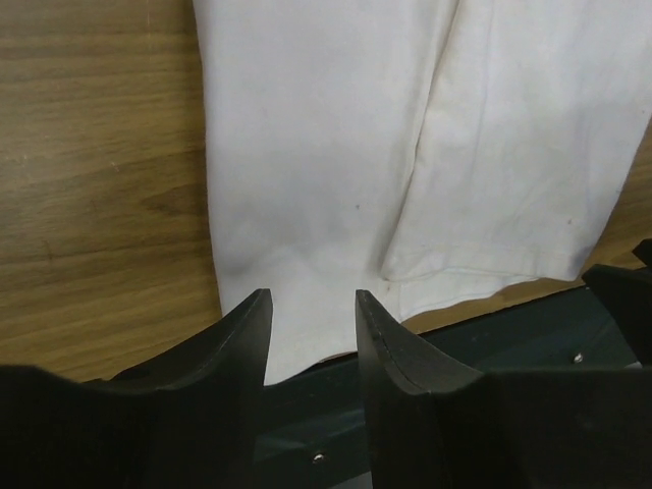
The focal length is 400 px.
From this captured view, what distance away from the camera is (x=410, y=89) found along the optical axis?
16.2 cm

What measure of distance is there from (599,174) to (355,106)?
169mm

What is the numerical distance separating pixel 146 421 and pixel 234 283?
0.130 m

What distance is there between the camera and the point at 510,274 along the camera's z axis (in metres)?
0.244

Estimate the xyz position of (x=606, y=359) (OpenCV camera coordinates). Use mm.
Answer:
(261, 103, 371)

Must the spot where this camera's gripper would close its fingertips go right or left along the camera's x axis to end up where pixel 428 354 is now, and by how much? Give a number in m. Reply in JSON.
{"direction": "right", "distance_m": 0.028}

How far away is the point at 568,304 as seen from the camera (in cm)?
30.3

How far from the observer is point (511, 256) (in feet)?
0.780

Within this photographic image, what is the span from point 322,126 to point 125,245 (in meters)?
0.090

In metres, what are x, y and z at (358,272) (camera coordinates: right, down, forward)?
(0.015, 0.012, 0.202)

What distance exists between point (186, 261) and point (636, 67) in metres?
0.247

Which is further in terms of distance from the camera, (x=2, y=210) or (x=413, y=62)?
(x=413, y=62)

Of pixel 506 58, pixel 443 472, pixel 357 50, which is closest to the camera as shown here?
pixel 443 472

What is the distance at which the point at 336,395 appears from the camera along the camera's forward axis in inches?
9.83

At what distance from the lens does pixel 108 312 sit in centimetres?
16.5

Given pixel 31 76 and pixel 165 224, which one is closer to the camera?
pixel 31 76

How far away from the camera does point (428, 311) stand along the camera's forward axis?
0.802 feet

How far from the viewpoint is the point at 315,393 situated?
0.241 meters

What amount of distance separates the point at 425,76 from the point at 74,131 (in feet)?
0.428

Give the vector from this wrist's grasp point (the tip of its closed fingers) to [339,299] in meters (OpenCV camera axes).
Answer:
(0.012, 0.007, 0.058)

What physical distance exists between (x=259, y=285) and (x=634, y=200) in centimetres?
25.9

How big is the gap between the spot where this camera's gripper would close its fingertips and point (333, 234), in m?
0.045

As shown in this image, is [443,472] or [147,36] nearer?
[443,472]

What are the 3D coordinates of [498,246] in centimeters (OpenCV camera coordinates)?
(9.9, -0.2, 23.1)

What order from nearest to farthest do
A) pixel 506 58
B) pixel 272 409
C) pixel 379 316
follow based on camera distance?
pixel 379 316 < pixel 506 58 < pixel 272 409

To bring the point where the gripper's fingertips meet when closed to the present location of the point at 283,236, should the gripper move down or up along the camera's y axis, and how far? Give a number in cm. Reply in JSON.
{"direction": "up", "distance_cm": 2.4}

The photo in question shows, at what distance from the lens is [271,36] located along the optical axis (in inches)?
5.31
